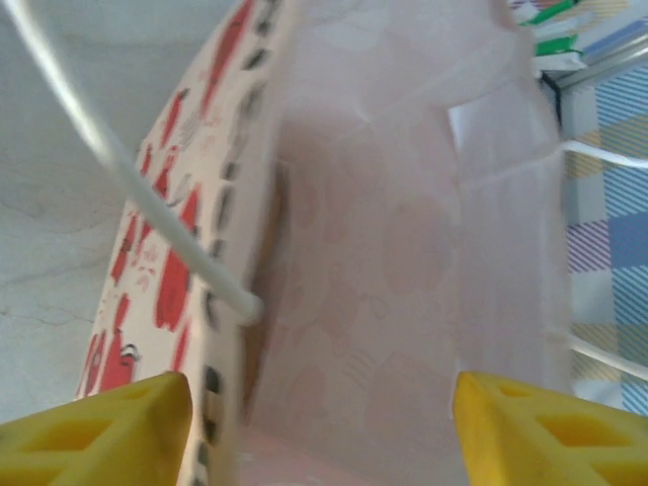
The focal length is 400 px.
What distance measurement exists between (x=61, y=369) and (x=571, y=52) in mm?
515

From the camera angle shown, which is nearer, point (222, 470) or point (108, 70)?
point (222, 470)

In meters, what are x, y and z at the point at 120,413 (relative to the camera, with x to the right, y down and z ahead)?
(-0.035, 0.030, 0.071)

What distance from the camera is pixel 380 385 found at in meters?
0.221

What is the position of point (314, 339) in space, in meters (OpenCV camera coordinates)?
(-0.003, 0.065, 0.273)

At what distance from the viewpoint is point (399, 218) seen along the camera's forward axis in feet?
0.767

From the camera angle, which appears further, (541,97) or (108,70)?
(108,70)

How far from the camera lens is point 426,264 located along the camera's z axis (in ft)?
0.712

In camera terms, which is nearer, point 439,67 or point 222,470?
point 222,470

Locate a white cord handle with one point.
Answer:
(153, 203)

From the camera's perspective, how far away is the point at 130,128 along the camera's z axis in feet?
1.060

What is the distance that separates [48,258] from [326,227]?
0.197 meters

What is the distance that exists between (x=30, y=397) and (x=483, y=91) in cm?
32.7

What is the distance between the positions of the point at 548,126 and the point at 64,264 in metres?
0.308

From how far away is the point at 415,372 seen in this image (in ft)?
0.686

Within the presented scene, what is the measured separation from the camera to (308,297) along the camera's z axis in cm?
29.1

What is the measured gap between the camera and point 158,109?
13.31 inches

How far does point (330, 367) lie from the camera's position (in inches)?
9.90
